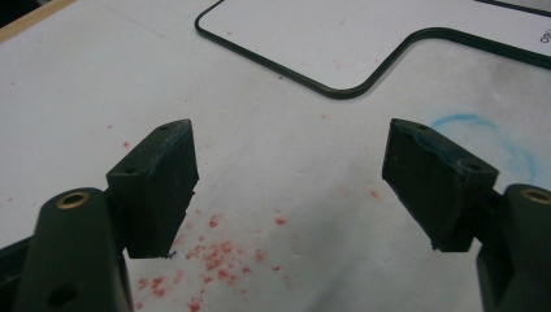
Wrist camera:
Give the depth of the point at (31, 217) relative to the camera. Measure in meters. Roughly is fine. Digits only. 0.16
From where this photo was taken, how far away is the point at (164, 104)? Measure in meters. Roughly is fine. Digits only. 0.19
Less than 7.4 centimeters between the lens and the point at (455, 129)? no
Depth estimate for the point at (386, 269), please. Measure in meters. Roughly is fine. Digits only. 0.11
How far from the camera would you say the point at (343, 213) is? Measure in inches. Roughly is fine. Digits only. 5
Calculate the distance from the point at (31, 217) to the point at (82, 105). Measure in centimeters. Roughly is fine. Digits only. 9
